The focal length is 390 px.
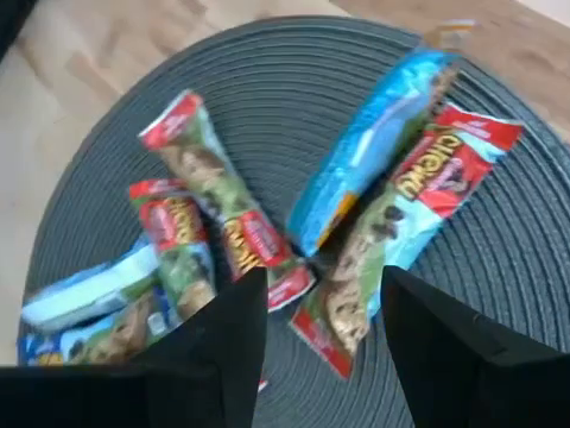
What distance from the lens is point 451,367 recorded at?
0.218 ft

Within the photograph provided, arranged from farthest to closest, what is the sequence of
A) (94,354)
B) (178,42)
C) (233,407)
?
1. (178,42)
2. (94,354)
3. (233,407)

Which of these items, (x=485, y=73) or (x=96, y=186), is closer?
(x=485, y=73)

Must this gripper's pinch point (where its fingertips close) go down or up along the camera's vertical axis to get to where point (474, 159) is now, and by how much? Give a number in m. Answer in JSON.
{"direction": "up", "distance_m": 0.041}

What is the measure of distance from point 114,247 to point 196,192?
9.5 centimetres

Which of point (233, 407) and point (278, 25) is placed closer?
point (233, 407)

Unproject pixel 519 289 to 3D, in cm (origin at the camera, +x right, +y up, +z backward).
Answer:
(10.1, -3.2, -16.3)

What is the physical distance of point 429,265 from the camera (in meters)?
0.180

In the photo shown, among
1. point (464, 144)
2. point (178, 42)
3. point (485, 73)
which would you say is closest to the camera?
point (464, 144)

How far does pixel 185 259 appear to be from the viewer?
20.6 cm

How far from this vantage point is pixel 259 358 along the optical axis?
0.087m

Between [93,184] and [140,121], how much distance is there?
2.37 inches

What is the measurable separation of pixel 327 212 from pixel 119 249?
160 millimetres

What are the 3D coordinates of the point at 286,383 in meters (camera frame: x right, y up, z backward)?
(0.001, -0.089, -0.201)

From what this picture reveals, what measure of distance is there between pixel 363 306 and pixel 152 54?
232 millimetres

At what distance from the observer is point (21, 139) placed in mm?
333

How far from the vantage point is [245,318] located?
0.074 m

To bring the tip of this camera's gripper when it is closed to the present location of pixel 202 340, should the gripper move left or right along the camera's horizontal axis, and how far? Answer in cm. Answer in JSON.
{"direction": "left", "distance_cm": 2.5}

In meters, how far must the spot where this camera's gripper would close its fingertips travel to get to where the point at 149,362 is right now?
0.061

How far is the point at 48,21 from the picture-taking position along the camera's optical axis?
340mm

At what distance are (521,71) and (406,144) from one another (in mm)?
64

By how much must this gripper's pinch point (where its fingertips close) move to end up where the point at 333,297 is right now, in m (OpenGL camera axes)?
(0.010, -0.019, -0.064)

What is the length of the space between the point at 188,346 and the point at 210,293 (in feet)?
0.472

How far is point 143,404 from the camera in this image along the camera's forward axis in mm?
35

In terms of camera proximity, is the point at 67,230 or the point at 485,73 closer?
the point at 485,73

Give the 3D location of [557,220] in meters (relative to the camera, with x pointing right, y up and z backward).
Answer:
(0.115, -0.003, -0.160)

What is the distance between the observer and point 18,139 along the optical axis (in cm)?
33.5
